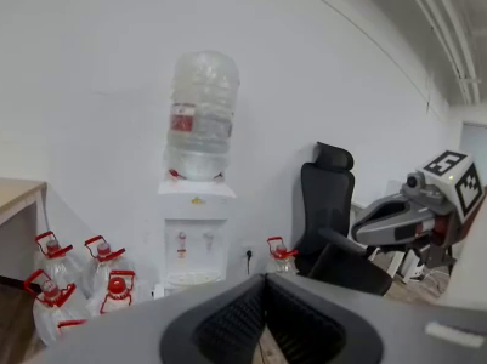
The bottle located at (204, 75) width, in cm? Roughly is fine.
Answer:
23
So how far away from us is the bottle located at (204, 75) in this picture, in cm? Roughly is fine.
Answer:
57
